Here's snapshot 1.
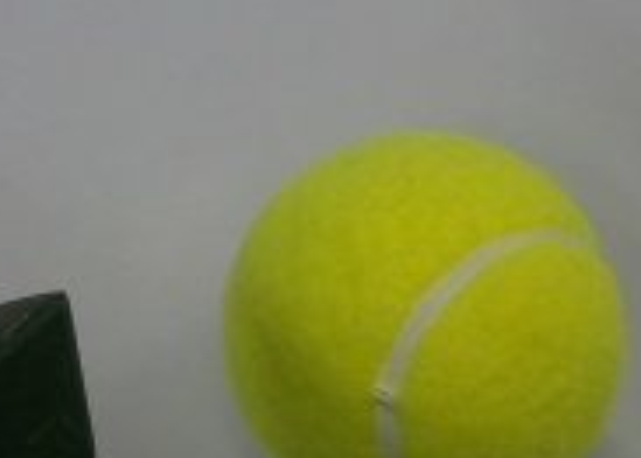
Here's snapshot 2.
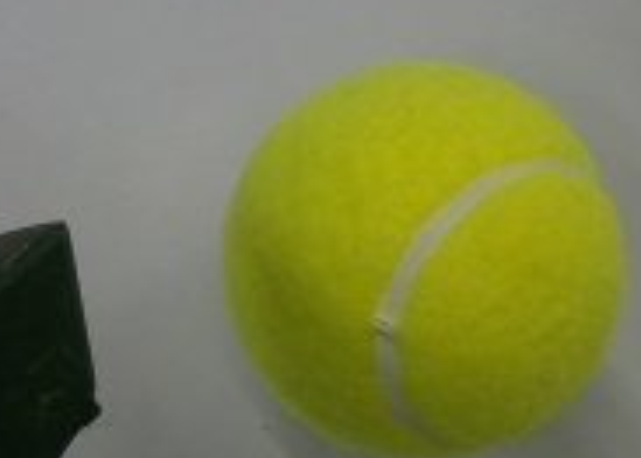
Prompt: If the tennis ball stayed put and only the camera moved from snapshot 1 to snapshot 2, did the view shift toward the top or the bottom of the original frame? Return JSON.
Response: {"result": "the bottom"}

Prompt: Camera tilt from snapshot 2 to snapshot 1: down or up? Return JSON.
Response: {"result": "up"}

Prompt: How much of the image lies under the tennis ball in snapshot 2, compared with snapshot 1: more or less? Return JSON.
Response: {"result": "more"}

